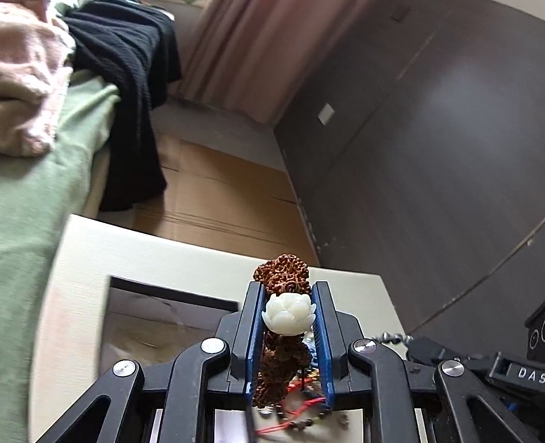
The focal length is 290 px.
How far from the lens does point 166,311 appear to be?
0.688ft

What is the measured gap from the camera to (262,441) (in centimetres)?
19.2

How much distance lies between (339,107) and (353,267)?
0.70 m

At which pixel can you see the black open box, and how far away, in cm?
(170, 302), 20.2 cm

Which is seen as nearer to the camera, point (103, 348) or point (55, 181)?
point (103, 348)

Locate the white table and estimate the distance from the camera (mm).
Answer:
[85,264], 221 mm

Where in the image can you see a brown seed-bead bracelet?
(282,269)

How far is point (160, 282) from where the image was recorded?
255mm

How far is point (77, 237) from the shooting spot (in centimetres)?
23.2

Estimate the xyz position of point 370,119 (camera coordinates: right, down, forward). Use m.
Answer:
(0.367, -0.384, 1.007)

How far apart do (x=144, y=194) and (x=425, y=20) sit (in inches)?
46.71

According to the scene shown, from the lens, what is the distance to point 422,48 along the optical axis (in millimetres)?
818

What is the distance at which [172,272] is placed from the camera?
27.0cm

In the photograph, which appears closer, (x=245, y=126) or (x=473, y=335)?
(x=473, y=335)

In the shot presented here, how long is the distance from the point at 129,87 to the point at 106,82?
0.195 feet

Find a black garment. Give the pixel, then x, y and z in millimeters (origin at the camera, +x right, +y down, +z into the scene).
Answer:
(128,65), at (-294, -309, 474)

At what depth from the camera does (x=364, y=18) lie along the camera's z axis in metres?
1.14

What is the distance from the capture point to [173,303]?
20.3 centimetres

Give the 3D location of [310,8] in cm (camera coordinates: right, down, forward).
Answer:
(17.3, -104.0, 114.0)

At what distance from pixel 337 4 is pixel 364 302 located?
4.634ft

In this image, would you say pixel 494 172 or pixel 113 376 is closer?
pixel 113 376

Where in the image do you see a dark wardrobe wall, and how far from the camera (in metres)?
(474,146), 0.623 metres
